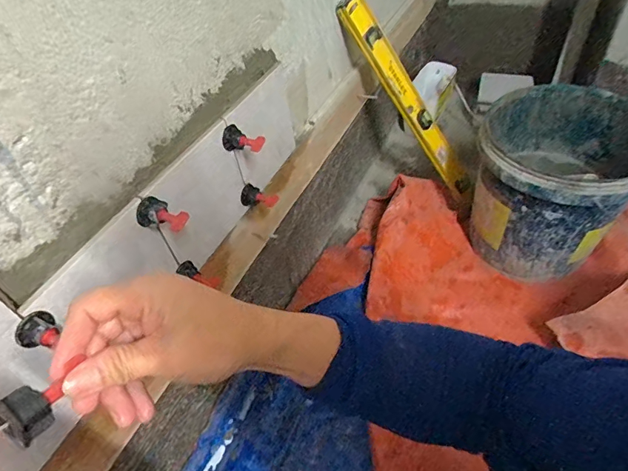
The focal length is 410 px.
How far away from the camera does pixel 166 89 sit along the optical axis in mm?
444

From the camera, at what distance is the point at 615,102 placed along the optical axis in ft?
2.71

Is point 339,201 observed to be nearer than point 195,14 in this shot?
No

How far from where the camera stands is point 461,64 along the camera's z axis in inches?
70.55

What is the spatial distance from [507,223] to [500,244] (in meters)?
0.07

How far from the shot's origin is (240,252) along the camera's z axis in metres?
0.63

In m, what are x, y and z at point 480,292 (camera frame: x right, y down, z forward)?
(0.373, 0.127, 0.931)

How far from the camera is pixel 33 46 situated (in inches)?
12.34

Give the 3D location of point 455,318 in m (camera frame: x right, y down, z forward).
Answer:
(0.311, 0.182, 0.914)

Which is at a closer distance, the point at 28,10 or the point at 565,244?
the point at 28,10

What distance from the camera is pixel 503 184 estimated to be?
79.4 centimetres

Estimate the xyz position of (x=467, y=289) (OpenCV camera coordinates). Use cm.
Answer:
(34.8, 12.3, 93.8)

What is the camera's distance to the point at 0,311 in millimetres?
324

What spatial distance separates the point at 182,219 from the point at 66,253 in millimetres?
109

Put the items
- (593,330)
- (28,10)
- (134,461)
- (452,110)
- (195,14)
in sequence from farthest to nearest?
(452,110) > (593,330) > (134,461) > (195,14) > (28,10)

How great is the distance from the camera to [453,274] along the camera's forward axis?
969mm

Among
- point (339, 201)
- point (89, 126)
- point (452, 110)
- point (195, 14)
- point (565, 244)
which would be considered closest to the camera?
point (89, 126)

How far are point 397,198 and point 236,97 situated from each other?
1.839 feet

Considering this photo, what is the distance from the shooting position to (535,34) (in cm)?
126.3

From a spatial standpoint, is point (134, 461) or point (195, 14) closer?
point (195, 14)

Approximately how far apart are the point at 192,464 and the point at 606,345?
0.76 meters

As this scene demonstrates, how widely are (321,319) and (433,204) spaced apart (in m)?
0.84

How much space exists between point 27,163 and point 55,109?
50 millimetres
